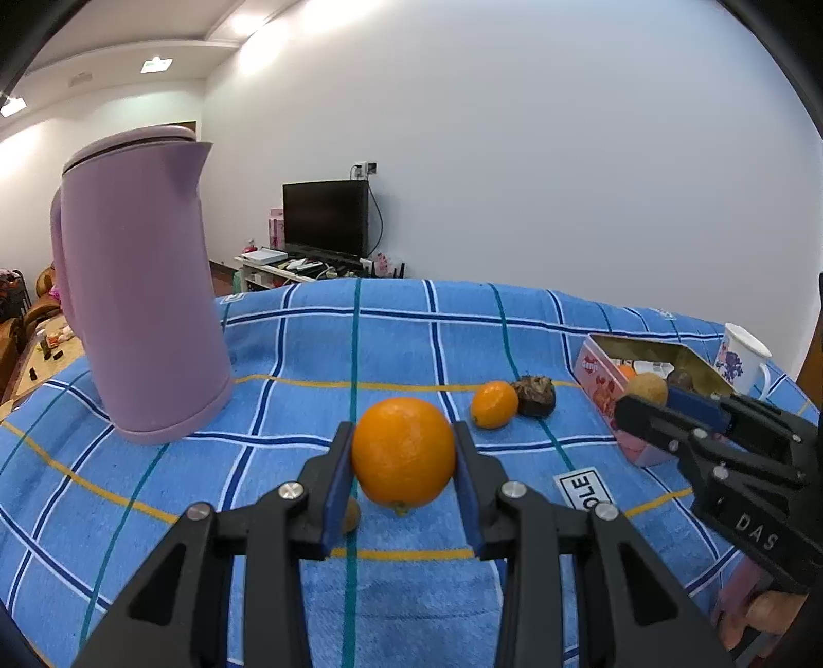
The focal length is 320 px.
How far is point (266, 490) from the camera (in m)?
0.168
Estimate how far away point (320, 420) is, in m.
0.230
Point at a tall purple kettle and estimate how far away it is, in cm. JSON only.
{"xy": [139, 324], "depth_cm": 15.8}
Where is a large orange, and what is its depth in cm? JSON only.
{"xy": [403, 451], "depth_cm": 9.2}
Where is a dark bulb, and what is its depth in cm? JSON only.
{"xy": [536, 394], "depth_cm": 24.7}
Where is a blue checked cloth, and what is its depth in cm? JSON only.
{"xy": [288, 360], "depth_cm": 29.4}
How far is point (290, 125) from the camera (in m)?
1.807
